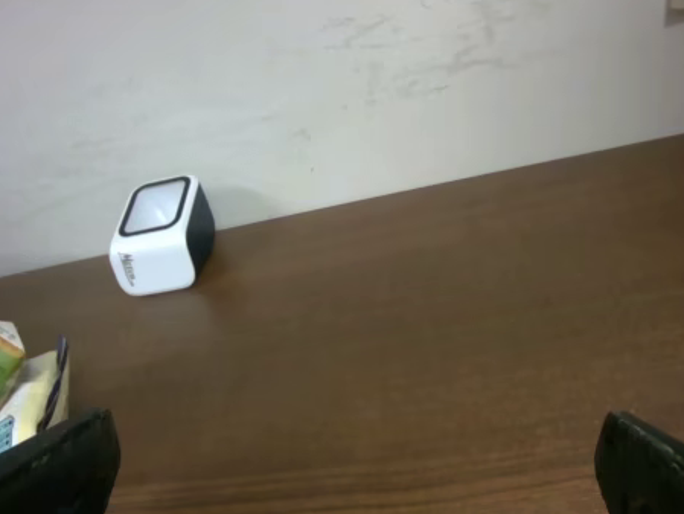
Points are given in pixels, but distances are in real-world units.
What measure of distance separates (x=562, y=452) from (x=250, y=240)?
1.412 ft

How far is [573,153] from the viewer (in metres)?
0.587

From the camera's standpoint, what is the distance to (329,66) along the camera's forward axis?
55.0 centimetres

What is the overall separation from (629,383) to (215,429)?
270 millimetres

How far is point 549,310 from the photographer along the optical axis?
14.34 inches

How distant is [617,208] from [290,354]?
0.335 meters

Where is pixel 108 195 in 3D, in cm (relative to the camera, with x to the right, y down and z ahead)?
(-29.9, -7.9, 64.0)

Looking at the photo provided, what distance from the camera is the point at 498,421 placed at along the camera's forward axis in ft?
0.959

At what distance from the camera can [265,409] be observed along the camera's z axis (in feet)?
1.151

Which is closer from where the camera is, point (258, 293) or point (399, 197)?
point (258, 293)

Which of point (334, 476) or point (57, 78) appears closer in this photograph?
point (334, 476)

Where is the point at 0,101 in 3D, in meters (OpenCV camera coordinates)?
(-0.401, -0.183, 0.586)

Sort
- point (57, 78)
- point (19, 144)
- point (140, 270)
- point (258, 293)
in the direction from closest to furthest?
point (258, 293) < point (140, 270) < point (57, 78) < point (19, 144)

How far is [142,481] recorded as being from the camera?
12.73 inches

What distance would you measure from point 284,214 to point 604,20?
425mm

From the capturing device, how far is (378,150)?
59.6cm

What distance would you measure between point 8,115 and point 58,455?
0.656 meters

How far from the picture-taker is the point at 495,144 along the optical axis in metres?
0.585

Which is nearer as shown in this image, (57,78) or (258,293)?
(258,293)

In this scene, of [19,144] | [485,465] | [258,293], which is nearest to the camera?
[485,465]

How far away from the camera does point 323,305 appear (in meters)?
0.445

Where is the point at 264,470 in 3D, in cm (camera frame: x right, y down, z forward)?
(-4.7, 13.1, 30.5)

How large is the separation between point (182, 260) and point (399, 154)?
0.917ft
